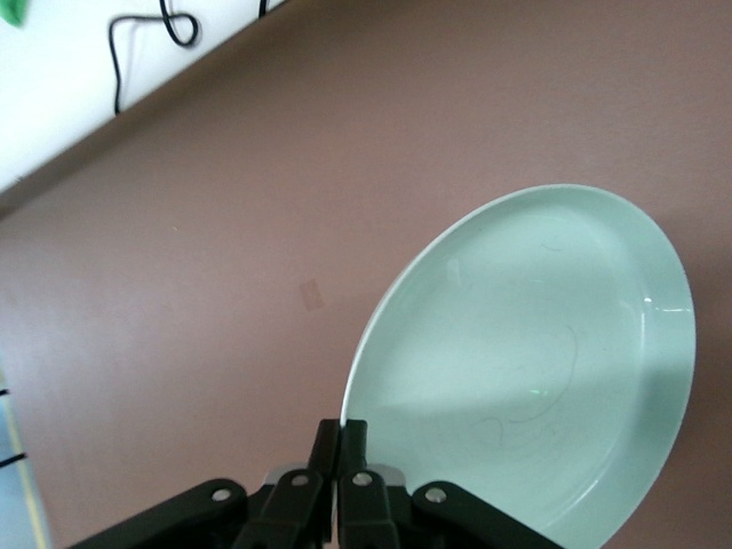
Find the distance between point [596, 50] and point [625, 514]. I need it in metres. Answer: ~0.295 m
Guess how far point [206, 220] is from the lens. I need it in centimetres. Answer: ~50.4 cm
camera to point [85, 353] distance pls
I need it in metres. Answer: ~0.649 m
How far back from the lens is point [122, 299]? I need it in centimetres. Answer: ~59.1 cm
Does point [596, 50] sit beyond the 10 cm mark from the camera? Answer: yes
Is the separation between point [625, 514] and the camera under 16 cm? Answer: no
